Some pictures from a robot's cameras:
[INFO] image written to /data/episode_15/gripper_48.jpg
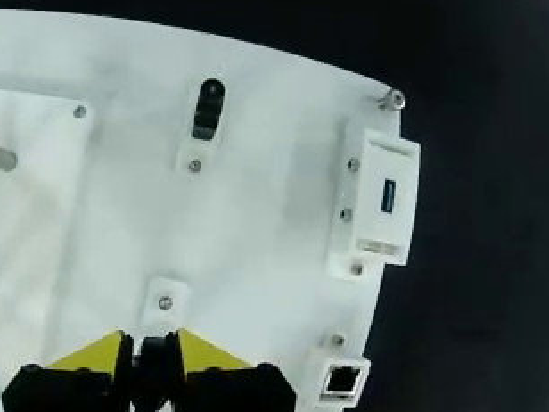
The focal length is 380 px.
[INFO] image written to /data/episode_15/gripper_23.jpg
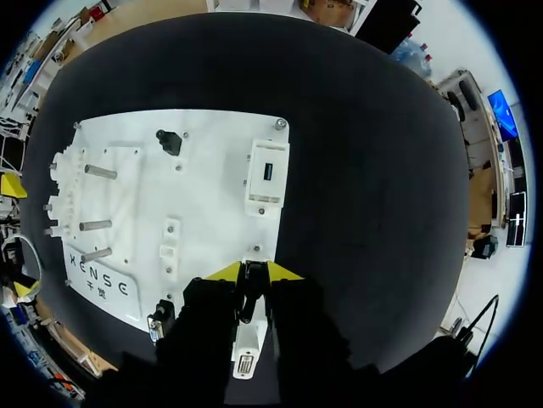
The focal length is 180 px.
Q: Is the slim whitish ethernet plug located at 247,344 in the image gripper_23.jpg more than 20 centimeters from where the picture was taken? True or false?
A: False
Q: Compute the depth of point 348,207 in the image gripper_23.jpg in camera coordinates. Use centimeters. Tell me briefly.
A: Roughly 16.1 centimeters from the viewpoint.
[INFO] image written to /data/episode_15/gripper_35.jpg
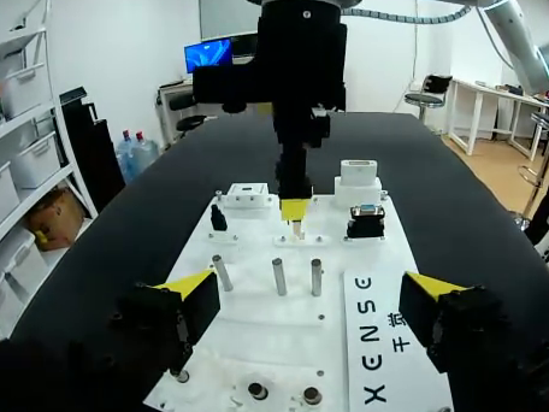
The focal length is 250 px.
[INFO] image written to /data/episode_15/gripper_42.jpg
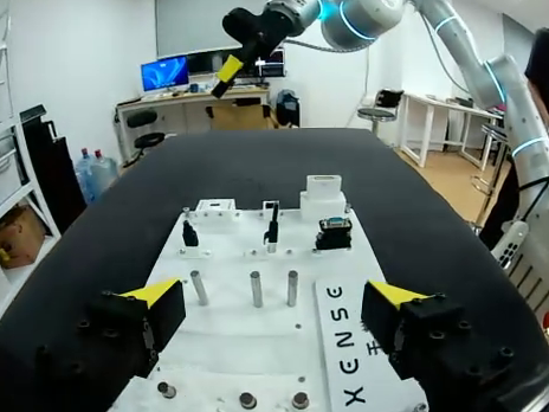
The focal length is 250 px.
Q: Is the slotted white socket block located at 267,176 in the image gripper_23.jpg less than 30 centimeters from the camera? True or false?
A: True
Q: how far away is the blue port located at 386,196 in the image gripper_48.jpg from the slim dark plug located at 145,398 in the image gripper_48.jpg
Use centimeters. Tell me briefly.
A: It's about 11.0 centimeters.
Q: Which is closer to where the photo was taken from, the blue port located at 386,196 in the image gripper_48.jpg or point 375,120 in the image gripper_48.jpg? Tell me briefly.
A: The blue port located at 386,196 in the image gripper_48.jpg is closer to the camera.
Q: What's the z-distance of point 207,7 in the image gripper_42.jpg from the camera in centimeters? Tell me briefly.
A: Depth: 230.5 centimeters.
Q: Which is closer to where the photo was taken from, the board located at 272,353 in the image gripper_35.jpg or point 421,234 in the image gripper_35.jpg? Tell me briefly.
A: The board located at 272,353 in the image gripper_35.jpg is the nearer one.
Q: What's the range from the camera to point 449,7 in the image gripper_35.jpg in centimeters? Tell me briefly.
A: Point 449,7 in the image gripper_35.jpg sits about 163.4 centimeters away.
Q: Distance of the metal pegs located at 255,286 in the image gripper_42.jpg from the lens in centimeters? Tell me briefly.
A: I'd estimate 19.9 centimeters.
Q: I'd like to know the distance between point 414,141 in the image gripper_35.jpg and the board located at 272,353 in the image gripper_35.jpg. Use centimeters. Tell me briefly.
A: Best guess: 53.5 centimeters.
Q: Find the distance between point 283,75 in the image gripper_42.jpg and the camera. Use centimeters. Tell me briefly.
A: 258.9 centimeters or so.
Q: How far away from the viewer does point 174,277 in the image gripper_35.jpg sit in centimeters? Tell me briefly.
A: I'd say 24.7 centimeters.
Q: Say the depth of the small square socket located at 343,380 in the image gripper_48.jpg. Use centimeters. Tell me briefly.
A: 14.0 centimeters.
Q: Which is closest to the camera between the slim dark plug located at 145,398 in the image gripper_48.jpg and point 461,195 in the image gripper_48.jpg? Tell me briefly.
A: The nearer one is the slim dark plug located at 145,398 in the image gripper_48.jpg.
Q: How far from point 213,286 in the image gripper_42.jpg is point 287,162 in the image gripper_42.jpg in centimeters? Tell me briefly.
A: 35.8 centimeters
